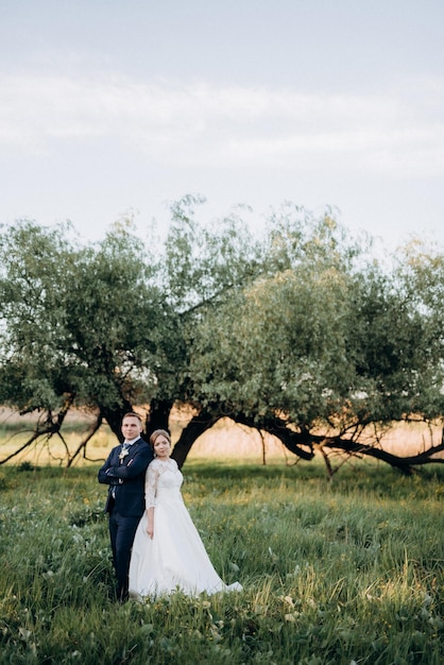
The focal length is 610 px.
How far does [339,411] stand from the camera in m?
17.5

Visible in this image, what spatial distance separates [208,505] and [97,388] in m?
5.78

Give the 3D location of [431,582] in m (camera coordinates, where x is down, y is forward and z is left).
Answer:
(3.45, 8.39, -2.90)

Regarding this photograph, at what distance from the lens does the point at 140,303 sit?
18172 millimetres

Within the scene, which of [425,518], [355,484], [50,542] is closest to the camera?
[50,542]

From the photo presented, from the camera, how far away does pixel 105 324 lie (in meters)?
17.5

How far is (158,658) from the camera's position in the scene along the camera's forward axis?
571cm

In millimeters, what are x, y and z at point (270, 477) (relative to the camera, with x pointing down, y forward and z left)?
(4968, 20828, -1656)

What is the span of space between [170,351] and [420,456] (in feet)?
29.4

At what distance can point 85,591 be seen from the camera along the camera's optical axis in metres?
7.59

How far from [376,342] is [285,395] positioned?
3.90m

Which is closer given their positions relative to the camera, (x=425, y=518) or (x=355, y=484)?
(x=425, y=518)

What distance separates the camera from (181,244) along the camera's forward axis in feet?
63.9

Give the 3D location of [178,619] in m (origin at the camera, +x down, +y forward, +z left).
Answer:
(3.14, 6.64, 0.47)

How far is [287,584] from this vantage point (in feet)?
26.5

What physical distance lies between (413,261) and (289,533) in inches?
431

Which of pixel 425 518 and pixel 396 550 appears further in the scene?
pixel 425 518

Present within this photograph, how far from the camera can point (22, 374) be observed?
17.9 metres

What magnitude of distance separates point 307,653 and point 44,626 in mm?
2748

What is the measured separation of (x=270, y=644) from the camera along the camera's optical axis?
242 inches

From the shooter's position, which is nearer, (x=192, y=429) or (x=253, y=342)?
(x=253, y=342)

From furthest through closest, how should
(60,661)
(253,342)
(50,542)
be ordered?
(253,342) → (50,542) → (60,661)

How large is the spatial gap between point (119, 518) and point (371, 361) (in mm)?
11996
